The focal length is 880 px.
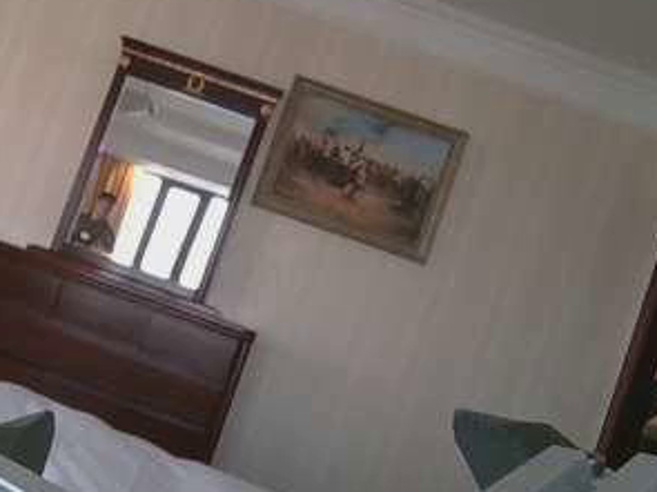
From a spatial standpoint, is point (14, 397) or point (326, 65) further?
point (326, 65)

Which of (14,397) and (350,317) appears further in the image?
(350,317)

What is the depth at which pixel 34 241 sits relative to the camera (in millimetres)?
3673

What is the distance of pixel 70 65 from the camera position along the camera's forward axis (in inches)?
147.26

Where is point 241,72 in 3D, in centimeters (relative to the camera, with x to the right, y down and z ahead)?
(-38.6, -76.7, 384.5)

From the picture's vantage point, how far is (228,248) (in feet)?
12.432

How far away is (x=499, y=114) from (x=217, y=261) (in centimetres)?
140.4

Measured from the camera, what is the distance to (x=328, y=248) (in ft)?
12.632

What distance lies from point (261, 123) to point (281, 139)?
0.371 feet

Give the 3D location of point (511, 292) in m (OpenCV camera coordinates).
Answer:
(0.776, 0.200, 3.945)

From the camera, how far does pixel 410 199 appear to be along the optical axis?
3907 mm

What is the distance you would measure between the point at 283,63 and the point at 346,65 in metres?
0.275

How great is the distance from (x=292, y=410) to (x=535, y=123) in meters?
1.648

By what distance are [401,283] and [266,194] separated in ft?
2.304

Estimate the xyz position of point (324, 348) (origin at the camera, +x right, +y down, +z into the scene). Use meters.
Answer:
(-0.027, 0.439, 3.820)

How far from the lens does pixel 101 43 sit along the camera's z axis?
376.5 centimetres

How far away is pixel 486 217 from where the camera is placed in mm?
3952

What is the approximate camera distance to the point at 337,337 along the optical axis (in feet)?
12.568

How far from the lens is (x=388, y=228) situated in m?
3.885

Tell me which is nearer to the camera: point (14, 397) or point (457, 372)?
point (14, 397)

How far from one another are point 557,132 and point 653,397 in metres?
1.184
